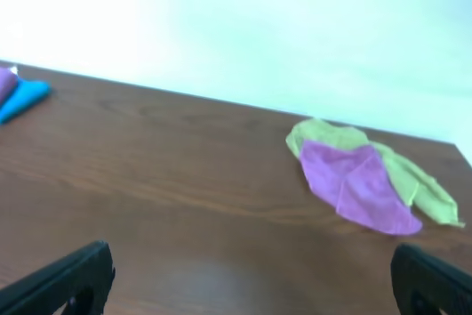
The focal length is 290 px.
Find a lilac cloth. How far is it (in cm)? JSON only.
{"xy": [346, 173], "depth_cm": 55.8}
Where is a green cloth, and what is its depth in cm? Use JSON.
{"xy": [431, 195], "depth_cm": 56.1}
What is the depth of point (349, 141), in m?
0.59
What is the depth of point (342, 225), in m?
0.49
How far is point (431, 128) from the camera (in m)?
0.76
